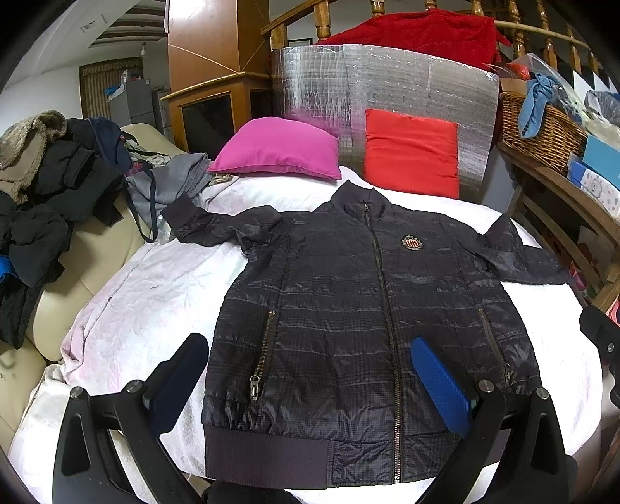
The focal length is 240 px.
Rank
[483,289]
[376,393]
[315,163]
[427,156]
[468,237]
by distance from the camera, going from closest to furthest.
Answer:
[376,393]
[483,289]
[468,237]
[315,163]
[427,156]

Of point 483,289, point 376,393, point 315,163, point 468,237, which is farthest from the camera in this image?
point 315,163

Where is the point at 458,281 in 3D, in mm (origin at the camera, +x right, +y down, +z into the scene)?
(273, 28, 371)

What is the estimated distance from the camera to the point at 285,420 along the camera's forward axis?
21.8 centimetres

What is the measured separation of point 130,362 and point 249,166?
1.899ft

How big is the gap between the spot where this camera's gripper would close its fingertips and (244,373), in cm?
18.2

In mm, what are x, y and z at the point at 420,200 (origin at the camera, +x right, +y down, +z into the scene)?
(361, -214, 693)

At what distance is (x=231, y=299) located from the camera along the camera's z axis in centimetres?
35.7

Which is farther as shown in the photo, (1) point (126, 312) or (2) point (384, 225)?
(2) point (384, 225)

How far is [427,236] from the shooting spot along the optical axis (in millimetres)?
492

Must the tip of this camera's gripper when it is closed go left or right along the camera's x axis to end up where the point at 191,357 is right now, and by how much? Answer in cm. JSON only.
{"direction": "left", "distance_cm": 4.9}

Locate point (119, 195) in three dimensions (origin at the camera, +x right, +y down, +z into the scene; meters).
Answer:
(-0.537, -0.199, 0.495)

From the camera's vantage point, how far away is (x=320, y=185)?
65.0 centimetres

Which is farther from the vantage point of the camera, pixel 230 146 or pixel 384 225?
pixel 230 146

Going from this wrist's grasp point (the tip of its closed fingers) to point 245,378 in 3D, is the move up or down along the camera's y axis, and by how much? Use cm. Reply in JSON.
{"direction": "down", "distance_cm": 10.1}

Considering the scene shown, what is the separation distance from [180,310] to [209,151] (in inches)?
32.70

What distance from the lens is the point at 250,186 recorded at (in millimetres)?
674

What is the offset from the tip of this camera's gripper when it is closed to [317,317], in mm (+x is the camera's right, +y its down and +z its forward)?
(13, 39, 210)

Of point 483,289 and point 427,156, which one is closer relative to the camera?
point 483,289

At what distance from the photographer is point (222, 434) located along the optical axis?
20.6 centimetres

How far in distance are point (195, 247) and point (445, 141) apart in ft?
3.177

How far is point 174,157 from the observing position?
2.234ft

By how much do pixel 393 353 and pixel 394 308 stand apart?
0.275ft

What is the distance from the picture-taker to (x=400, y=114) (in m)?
0.790

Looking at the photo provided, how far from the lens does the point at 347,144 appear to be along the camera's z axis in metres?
0.971

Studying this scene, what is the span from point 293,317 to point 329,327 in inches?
2.13

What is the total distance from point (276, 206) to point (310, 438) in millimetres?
587
